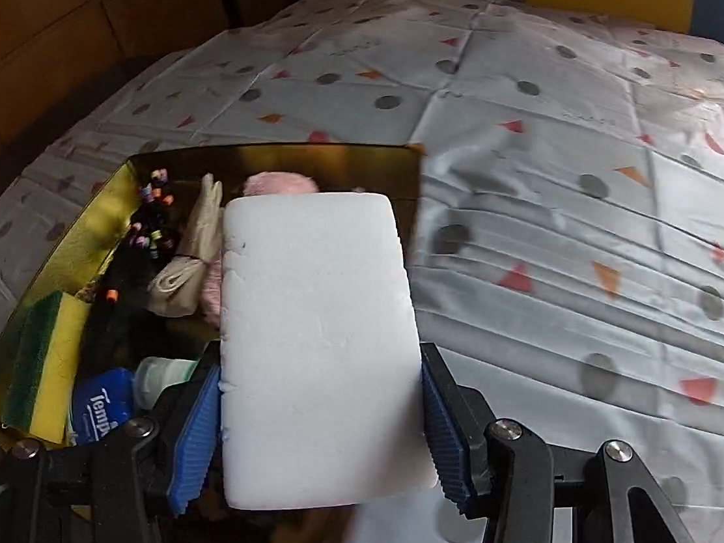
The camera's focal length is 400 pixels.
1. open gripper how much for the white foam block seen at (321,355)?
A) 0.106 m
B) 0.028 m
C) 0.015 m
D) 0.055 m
D
